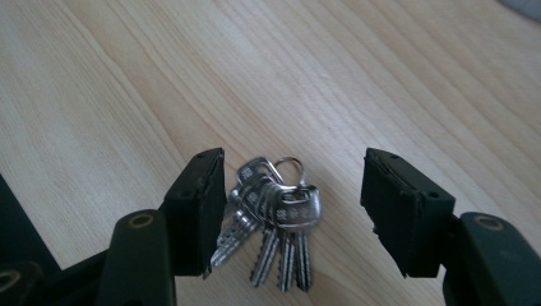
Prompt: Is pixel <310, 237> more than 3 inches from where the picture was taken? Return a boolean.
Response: true

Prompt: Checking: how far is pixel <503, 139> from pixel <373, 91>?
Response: roughly 2.7 inches

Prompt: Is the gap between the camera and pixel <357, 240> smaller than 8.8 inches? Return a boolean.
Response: true

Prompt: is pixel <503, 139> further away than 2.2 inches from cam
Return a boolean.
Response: true

